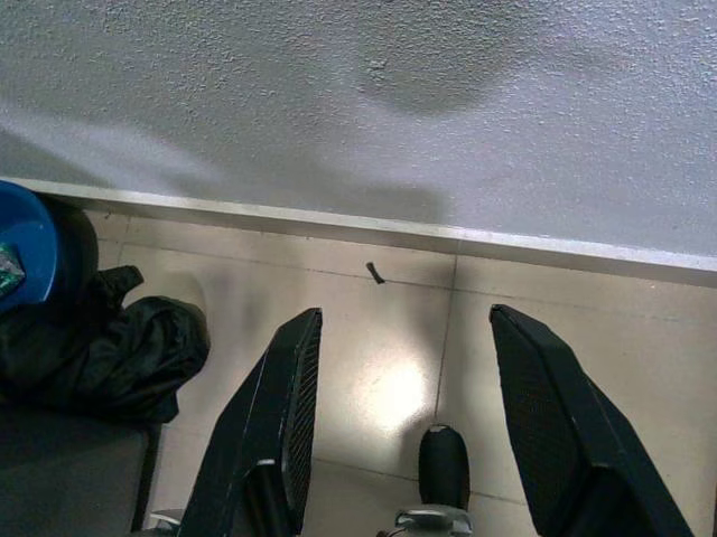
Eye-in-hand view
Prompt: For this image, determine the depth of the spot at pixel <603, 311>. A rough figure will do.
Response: Roughly 67 cm.

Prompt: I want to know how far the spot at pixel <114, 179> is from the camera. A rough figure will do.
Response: Roughly 65 cm.

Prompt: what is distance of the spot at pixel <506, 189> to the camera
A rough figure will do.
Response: Roughly 45 cm.

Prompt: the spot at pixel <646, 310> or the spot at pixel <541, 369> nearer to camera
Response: The spot at pixel <541, 369>.

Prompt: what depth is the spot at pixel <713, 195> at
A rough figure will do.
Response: Roughly 39 cm.

